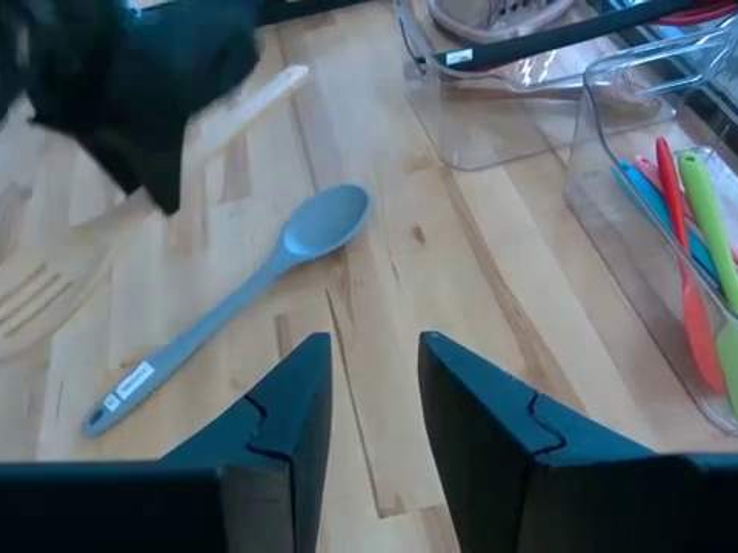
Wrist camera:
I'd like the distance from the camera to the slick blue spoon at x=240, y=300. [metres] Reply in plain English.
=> In camera coordinates, the slick blue spoon at x=240, y=300 has a depth of 0.384m.
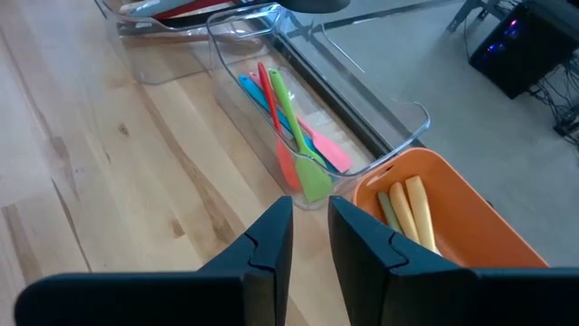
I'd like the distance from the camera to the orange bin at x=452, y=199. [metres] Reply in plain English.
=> In camera coordinates, the orange bin at x=452, y=199 has a depth of 0.346m.
